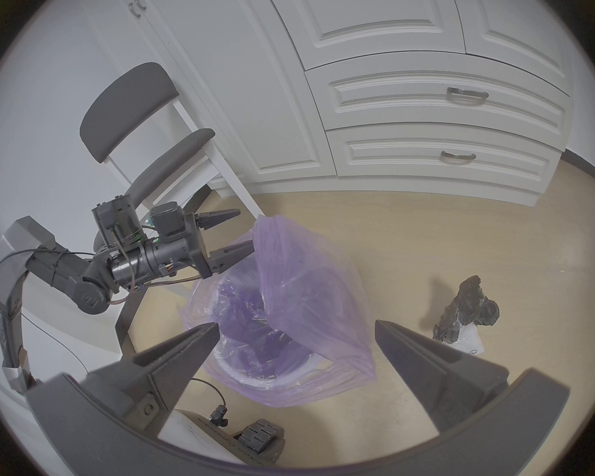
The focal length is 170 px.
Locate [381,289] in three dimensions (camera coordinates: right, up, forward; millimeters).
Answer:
(222, -135, 408)

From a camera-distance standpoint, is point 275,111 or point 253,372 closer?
point 253,372

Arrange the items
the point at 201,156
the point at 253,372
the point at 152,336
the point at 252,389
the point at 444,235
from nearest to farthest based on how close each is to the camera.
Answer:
1. the point at 252,389
2. the point at 253,372
3. the point at 201,156
4. the point at 444,235
5. the point at 152,336

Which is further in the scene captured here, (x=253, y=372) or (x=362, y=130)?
(x=362, y=130)

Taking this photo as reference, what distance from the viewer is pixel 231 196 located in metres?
1.00

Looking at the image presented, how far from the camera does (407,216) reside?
1.625ft

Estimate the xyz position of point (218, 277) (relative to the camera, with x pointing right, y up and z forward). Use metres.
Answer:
(-0.148, -0.073, 0.294)

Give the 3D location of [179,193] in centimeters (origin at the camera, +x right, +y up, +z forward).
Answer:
(-24.9, 9.5, 30.8)

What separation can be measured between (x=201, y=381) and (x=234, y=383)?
41.9 cm

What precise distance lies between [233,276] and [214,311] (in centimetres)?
7.5

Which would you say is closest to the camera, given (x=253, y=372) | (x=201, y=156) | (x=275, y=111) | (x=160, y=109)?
(x=253, y=372)

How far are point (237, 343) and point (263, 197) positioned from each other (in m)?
0.74

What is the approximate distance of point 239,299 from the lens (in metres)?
0.30

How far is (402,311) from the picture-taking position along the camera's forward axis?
1.173ft

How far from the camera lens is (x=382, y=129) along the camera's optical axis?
399mm

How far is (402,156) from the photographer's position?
1.456ft

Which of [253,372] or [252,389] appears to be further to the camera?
[253,372]

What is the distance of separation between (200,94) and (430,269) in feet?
3.07

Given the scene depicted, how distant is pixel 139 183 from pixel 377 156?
622 millimetres

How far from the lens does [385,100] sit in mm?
328

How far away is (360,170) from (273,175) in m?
0.37

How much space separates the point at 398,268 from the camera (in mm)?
421

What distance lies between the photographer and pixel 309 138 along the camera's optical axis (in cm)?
51.2
